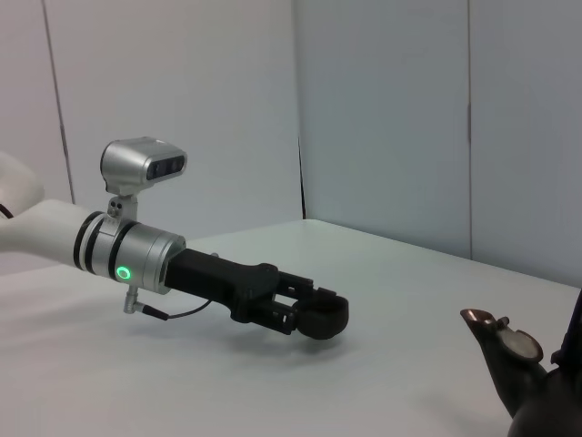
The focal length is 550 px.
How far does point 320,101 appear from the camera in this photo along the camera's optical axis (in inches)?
37.48

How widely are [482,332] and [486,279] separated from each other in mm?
368

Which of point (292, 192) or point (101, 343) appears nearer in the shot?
point (101, 343)

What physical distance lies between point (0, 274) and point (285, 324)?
523 mm

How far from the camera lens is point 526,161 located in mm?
644

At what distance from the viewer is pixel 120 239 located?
0.48 meters

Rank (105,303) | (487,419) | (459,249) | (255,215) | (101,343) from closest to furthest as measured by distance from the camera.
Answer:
(487,419) < (101,343) < (105,303) < (459,249) < (255,215)

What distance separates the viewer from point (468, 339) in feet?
1.64

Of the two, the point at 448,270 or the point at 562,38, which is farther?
the point at 448,270

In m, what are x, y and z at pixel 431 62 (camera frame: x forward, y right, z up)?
(0.735, 0.178, 0.209)

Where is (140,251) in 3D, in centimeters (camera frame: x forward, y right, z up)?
(48.1, -13.6, -2.8)

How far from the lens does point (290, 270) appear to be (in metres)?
0.73

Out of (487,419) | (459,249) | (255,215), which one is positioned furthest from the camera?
(255,215)

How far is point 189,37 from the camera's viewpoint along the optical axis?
2.871 feet

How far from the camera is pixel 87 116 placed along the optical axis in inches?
32.00

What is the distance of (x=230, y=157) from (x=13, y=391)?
563 mm

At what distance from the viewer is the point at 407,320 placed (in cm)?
54.6

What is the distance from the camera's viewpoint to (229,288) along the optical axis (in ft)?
1.54

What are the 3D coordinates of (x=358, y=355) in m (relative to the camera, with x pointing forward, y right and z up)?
(0.476, 0.053, -0.117)

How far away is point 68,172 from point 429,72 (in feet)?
1.75

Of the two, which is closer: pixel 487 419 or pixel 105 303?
pixel 487 419

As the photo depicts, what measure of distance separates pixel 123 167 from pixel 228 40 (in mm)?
515

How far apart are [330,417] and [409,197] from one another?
1.584 feet
